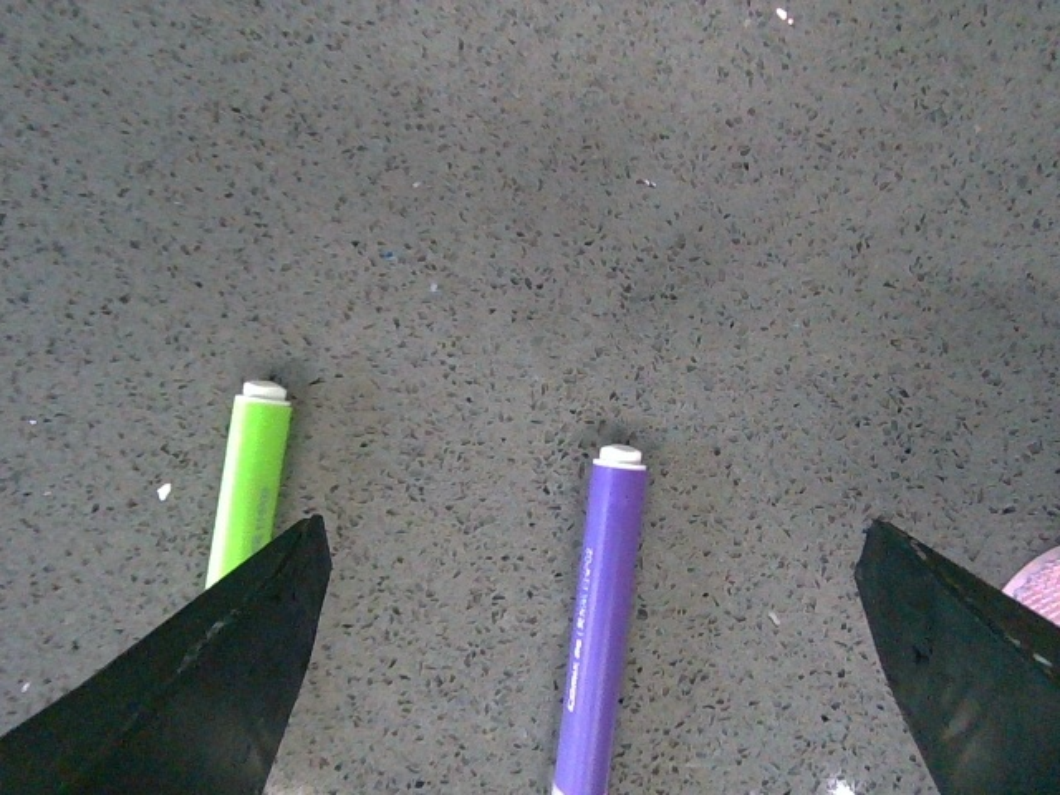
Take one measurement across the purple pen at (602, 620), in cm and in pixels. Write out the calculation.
Physical size ~ 1.5 cm
Edge pixels: (573, 617), (628, 624)
Size in pixels = sqrt((628 - 573)**2 + (624 - 617)**2) = 55 px
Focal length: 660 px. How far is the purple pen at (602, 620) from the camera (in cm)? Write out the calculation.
Distance = focal length * physical size / size in pixels = 660 * 1.5 / 55 = 18.0 cm
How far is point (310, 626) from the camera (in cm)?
9.3
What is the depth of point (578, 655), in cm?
18.4
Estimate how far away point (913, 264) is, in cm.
19.6
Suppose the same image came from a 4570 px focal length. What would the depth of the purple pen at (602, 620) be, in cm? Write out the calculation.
Distance = focal length * physical size / size in pixels = 4570 * 1.5 / 55 = 124.6 cm
